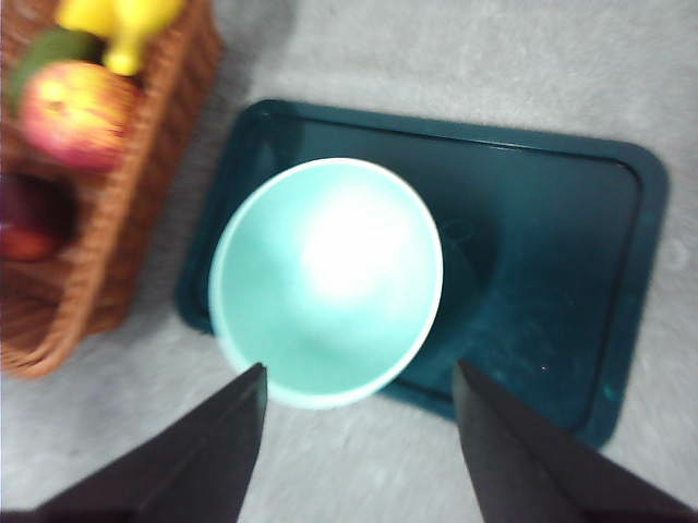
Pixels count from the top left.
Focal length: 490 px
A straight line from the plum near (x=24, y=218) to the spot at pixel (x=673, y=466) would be 39.4 cm long.
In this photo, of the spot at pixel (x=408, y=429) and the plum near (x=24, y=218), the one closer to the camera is the spot at pixel (x=408, y=429).
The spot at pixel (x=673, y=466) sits 22.5 cm from the camera.
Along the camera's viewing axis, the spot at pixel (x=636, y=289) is 24.0 cm out.
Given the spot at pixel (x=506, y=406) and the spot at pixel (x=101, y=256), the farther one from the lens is the spot at pixel (x=101, y=256).
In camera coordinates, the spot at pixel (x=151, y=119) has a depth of 29.2 cm.
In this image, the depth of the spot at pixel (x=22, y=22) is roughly 37.5 cm.
